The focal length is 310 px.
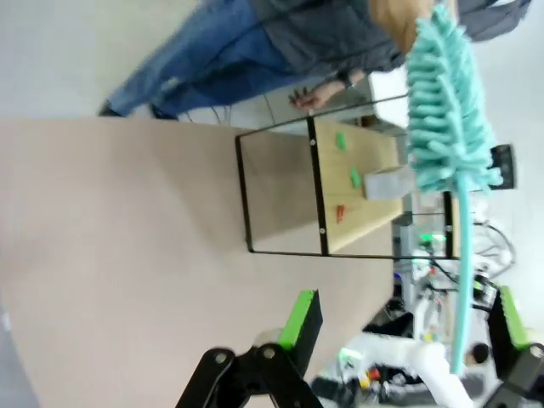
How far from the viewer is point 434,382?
78.7cm

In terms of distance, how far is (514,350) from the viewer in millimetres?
81

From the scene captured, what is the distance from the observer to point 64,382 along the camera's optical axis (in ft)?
0.89

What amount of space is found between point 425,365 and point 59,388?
94.9 cm

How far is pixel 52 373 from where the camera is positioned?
0.26 meters

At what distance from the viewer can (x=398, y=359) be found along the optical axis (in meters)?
0.89

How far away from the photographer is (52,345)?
0.27m

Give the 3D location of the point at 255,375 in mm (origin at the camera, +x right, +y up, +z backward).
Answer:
(-8, -51, -93)

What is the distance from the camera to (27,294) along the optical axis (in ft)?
0.82

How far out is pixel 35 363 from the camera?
0.24 meters

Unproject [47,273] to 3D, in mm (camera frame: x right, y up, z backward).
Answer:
(-266, -61, -280)
